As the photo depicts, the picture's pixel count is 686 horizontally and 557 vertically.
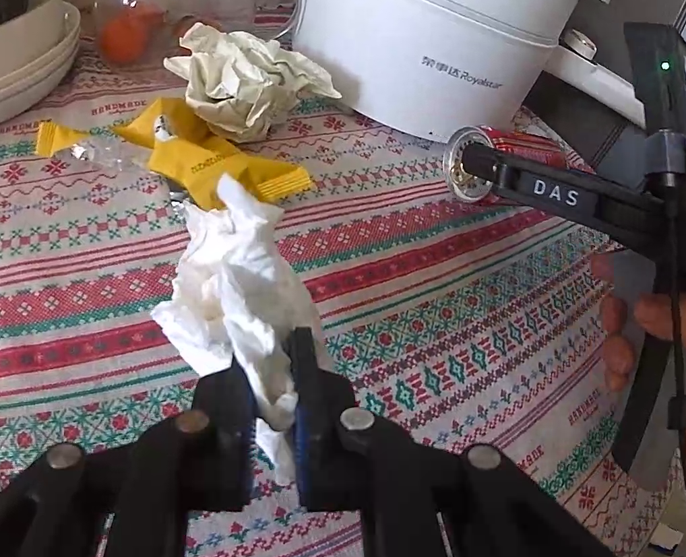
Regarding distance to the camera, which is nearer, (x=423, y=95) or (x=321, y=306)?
(x=321, y=306)

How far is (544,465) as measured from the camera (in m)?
0.19

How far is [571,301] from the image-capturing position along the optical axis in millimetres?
266

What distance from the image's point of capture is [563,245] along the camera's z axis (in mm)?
298

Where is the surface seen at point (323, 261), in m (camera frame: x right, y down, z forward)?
(-0.011, -0.009, 0.221)

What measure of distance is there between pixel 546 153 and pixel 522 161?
0.12 metres

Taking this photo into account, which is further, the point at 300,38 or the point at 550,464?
the point at 300,38

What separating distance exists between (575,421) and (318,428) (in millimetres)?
208

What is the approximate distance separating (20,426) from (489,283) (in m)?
0.26

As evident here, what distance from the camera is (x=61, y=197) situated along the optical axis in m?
0.19

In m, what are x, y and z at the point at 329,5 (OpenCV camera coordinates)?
(-0.003, -0.186, 0.241)

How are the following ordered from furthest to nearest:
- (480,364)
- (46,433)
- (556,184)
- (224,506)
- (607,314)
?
(480,364)
(607,314)
(556,184)
(46,433)
(224,506)

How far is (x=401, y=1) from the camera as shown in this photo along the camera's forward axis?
0.21 metres

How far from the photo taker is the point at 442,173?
297 mm

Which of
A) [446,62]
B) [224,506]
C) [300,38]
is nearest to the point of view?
[224,506]

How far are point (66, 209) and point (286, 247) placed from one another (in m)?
0.12

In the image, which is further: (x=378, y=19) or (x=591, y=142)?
(x=591, y=142)

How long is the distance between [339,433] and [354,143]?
0.24m

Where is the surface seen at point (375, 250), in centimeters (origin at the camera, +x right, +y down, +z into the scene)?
(1.8, -1.6, 23.6)

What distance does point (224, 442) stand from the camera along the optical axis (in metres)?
0.07

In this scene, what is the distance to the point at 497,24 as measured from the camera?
0.21 m

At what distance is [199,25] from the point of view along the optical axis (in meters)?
0.23

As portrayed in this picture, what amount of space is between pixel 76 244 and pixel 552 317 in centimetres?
28.7
